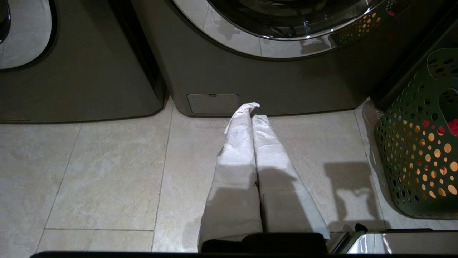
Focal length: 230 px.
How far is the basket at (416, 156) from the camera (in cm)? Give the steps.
True size ≈ 37.5 cm
Edges: (416, 73), (416, 216)
Size in pixels = 216 - 73 = 143 px
Depth = focal length · true size / size in pixels = 230 · 37.5 / 143 = 60.3 cm
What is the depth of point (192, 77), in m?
0.634
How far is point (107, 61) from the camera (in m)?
0.586
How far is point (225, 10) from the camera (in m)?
0.451
